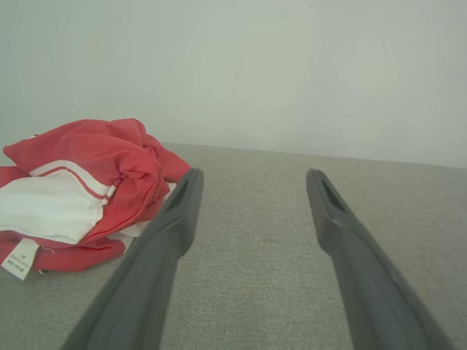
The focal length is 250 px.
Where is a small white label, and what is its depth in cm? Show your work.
Pixel: (18, 261)
Edge pixels: (12, 273), (33, 240)
Span in the image = sqrt((33 - 12)^2 + (273 - 240)^2) = 39 px
Real span ≈ 3.2 cm
Depth = focal length * real span / span in the image = 250 * 3.2 / 39 = 20.5 cm
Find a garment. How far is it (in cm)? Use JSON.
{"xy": [97, 157], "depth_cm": 21.6}
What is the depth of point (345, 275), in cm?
7.2
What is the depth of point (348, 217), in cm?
8.1
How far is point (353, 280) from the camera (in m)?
0.067
